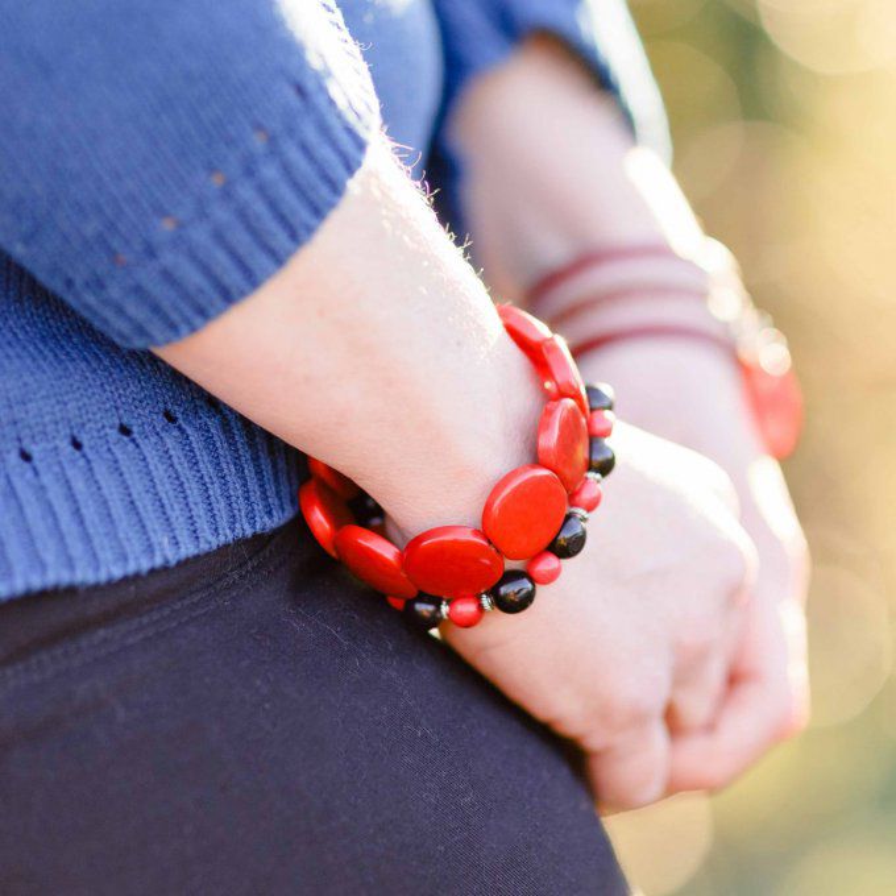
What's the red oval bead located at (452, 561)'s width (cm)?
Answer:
2.2 centimeters
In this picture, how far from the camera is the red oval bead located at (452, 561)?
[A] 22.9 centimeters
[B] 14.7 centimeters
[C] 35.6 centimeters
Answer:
C
